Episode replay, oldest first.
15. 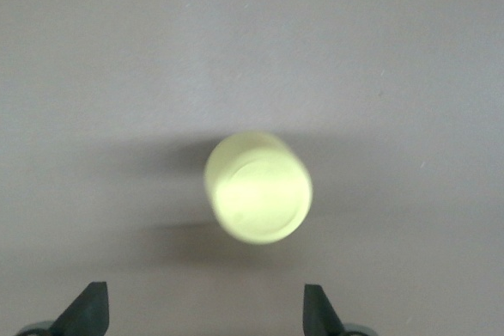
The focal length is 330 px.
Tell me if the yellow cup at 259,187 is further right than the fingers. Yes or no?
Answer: Yes.
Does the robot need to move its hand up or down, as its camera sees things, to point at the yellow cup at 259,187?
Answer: Up.
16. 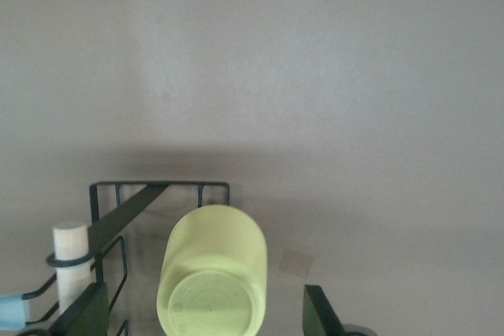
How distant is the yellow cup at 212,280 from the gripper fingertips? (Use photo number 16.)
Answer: 0.007 metres.
